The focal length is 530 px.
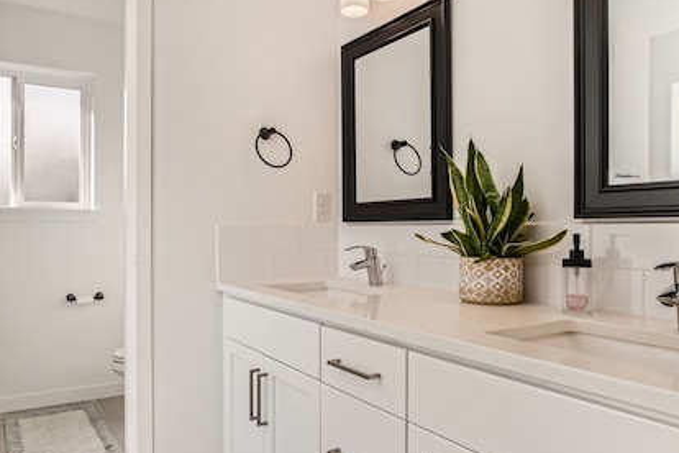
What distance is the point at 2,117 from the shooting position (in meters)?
2.99

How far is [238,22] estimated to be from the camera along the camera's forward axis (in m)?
2.04

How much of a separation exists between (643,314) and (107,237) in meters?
2.95

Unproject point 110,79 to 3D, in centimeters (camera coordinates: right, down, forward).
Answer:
(-146, -94, 327)

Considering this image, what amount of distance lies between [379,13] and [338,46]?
255mm

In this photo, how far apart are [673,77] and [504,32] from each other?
0.52 m

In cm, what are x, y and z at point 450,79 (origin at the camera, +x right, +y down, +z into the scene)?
(36, -49, 179)

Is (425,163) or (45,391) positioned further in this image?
(45,391)

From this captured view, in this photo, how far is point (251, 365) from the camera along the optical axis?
5.67ft

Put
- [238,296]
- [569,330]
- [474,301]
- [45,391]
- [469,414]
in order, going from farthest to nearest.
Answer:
1. [45,391]
2. [238,296]
3. [474,301]
4. [569,330]
5. [469,414]

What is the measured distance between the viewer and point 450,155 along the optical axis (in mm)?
1805

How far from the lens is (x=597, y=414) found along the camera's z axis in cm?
77

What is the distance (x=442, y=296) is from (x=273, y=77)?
110cm

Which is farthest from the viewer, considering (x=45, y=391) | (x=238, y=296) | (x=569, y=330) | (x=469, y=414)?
(x=45, y=391)

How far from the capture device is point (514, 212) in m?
1.48

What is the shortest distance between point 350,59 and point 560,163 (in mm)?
1076

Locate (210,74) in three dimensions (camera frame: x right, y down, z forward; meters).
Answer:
(-0.49, -0.57, 1.97)

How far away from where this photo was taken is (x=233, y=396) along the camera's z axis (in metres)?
1.85

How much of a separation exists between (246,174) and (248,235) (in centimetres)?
24

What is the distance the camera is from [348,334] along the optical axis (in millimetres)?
1280

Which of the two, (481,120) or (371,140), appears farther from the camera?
(371,140)

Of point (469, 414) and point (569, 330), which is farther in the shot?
point (569, 330)

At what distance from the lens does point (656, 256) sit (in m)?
1.26
